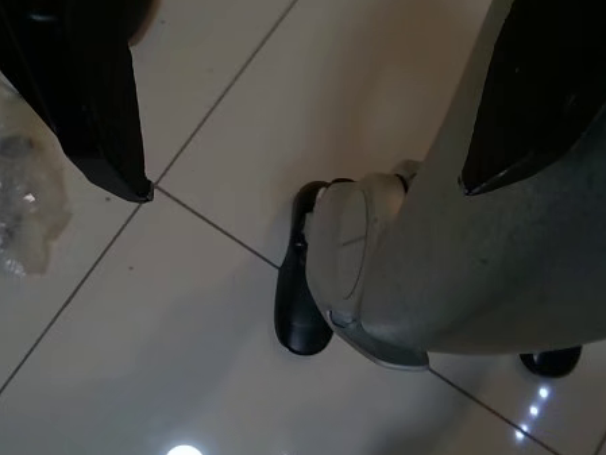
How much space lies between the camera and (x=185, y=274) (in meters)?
0.561

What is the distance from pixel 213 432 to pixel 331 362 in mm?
143

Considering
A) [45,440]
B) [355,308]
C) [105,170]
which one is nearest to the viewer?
[105,170]

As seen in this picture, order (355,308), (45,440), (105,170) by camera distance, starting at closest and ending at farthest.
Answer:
1. (105,170)
2. (355,308)
3. (45,440)

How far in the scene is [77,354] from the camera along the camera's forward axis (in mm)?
526

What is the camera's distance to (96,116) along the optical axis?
0.259 ft

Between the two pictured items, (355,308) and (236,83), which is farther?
(236,83)

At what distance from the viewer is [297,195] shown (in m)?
0.588

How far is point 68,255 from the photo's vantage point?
54.1cm

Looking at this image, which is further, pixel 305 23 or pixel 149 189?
pixel 305 23

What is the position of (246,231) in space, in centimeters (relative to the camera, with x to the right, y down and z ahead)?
(-6.3, 0.5, 58.4)

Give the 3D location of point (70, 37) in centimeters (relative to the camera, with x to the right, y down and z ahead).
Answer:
(-3.0, -2.5, 6.9)

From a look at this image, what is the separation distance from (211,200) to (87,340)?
0.652ft

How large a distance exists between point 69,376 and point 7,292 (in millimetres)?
108

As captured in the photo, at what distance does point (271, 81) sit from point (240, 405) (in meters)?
0.361

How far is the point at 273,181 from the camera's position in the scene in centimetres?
59.9

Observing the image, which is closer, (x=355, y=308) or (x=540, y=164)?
(x=540, y=164)

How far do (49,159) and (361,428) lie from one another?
43.3 centimetres

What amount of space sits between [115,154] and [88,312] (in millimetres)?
495

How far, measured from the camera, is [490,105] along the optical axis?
0.106 meters

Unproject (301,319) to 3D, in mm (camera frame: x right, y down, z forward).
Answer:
(-3, 95, 548)

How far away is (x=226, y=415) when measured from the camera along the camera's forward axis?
539 mm

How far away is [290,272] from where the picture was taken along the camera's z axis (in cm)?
55.8
